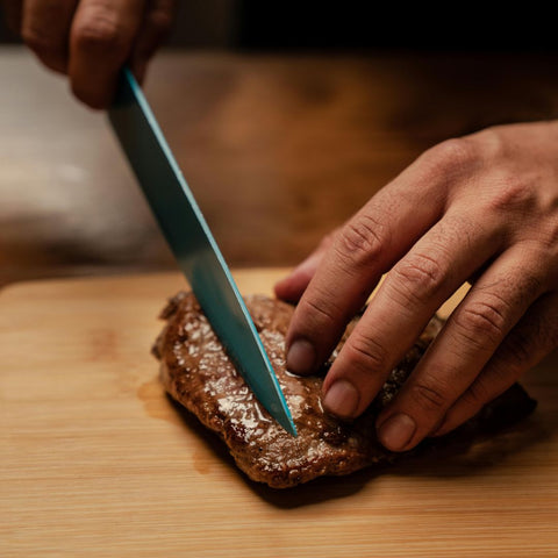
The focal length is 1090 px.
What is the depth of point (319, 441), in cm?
35.9
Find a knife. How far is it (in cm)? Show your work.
Pixel: (192, 244)
Edges: (119, 77), (290, 433)
Span in the image = √((290 - 119)² + (433 - 77)²) = 395 px
Physical span ≈ 14.5 cm
Depth = focal length × physical span / span in the image = 1090 × 14.5 / 395 = 40.0 cm
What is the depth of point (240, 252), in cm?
48.7
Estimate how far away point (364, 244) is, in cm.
36.2
